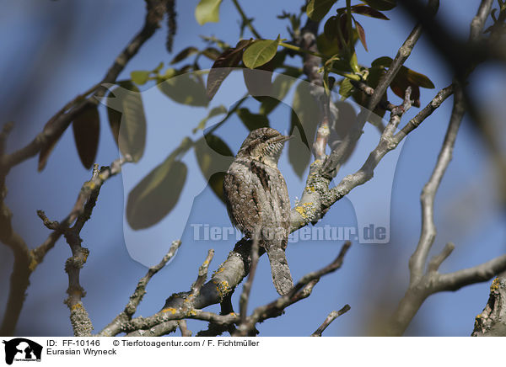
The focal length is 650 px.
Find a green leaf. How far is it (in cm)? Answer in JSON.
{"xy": [127, 119], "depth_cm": 66.4}
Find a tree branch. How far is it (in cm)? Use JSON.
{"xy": [137, 295], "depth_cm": 59.2}
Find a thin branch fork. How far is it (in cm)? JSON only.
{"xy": [298, 220], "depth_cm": 76.5}
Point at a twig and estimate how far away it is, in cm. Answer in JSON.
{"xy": [230, 319], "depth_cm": 57.4}
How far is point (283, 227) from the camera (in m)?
0.745
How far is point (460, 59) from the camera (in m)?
0.384
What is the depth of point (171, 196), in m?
0.667
